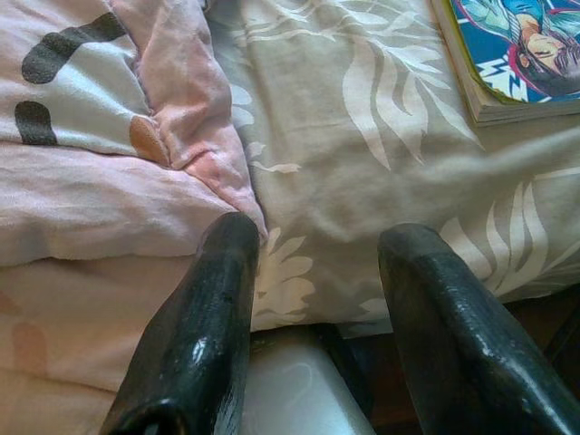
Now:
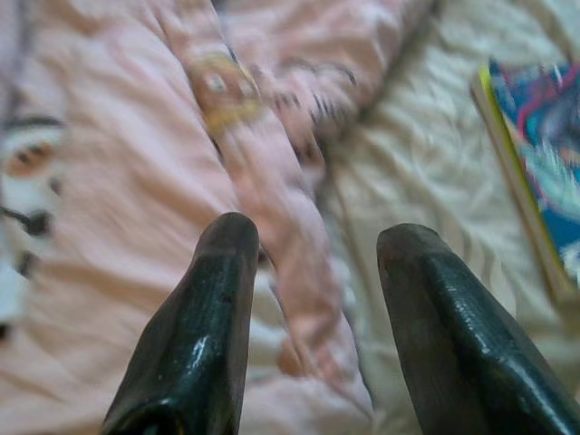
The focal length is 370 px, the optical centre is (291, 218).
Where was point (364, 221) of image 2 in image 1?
[268, 43]
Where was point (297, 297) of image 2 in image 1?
[164, 81]
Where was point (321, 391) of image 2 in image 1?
[192, 185]
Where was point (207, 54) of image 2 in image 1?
out of view
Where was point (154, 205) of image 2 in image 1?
out of view
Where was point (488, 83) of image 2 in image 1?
out of view
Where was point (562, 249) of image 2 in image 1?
[480, 61]
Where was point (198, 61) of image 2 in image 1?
out of view
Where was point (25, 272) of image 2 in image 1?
out of view
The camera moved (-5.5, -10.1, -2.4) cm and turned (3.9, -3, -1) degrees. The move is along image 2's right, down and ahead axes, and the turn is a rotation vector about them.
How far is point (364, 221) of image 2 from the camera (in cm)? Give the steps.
Same point in image 1: (268, 43)
Lens distortion: small
Without the rotation = (268, 43) rotated by (-3.9, 3, 1) degrees = (291, 73)
Parallax in y = 73 − 221 = -148 px
Pixels from centre = 73 − 218 = -145 px
Depth = (focal length × move down − pixels from centre × move ahead) ÷ parallax = (370 × (-10.1) − (-145) × (-2.4)) ÷ (-148) = (-3737 − 348) ÷ (-148) = -4085 ÷ (-148) = 27.6 cm
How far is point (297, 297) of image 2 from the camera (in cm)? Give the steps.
Same point in image 1: (164, 81)
Lens distortion: small
Without the rotation = (164, 81) rotated by (-3.9, 3, 1) degrees = (190, 109)
Parallax in y = 109 − 297 = -188 px
Pixels from centre = 109 − 218 = -109 px
Depth = (focal length × move down − pixels from centre × move ahead) ÷ parallax = (370 × (-10.1) − (-109) × (-2.4)) ÷ (-188) = (-3737 − 261.6) ÷ (-188) = -3998.6 ÷ (-188) = 21.3 cm
